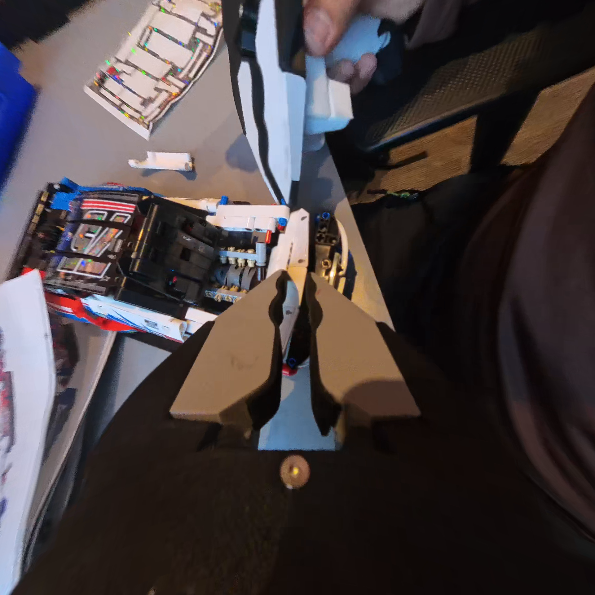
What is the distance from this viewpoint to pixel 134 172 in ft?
0.915

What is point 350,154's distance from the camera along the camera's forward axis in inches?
9.09

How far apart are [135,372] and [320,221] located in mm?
207

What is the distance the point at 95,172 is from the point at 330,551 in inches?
15.81

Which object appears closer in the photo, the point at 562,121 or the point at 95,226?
the point at 95,226

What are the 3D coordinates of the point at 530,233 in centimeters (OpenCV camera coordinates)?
(14.0, -3.8, 15.0)

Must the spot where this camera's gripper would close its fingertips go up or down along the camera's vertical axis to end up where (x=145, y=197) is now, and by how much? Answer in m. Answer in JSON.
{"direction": "up", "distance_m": 0.040}

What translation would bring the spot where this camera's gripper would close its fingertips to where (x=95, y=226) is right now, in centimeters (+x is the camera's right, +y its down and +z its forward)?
(-13.9, -3.4, 2.1)

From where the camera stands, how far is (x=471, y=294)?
7.46 inches

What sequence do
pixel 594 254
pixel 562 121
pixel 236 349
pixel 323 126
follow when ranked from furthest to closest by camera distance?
pixel 562 121 > pixel 323 126 > pixel 594 254 > pixel 236 349

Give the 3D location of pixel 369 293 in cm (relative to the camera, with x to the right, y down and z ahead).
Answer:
(5.4, -0.3, 18.6)

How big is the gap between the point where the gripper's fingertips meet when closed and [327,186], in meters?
0.105

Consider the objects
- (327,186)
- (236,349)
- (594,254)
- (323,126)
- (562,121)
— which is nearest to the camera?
(236,349)

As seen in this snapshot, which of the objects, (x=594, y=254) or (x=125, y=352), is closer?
(x=594, y=254)

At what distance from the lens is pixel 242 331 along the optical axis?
0.090 metres

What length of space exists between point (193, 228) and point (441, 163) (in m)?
1.029

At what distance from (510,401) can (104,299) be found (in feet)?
0.928

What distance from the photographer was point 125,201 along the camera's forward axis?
0.171 m

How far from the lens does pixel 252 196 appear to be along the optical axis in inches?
9.15

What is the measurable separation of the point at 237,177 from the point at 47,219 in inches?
6.87

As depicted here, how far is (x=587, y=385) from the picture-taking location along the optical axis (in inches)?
4.73

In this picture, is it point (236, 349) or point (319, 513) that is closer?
point (319, 513)

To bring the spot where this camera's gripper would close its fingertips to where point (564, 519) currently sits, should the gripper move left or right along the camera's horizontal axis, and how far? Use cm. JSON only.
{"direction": "right", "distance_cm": 18.9}

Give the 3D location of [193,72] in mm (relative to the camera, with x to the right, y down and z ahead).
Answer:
(-120, -258, 287)

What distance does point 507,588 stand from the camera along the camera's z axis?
3.7 cm

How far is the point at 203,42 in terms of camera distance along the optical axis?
0.287m

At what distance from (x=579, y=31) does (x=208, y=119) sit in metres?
0.317
